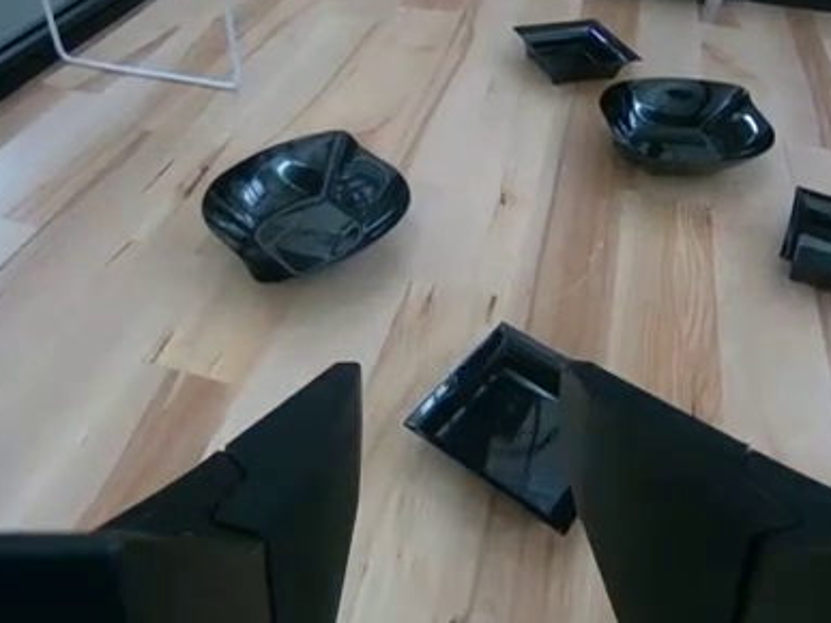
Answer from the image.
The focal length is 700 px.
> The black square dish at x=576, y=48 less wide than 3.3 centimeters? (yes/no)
No.
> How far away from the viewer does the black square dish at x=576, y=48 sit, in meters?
0.454 meters.
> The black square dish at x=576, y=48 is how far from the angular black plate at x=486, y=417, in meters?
0.300 meters.
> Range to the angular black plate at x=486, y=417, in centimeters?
24.7 centimeters.
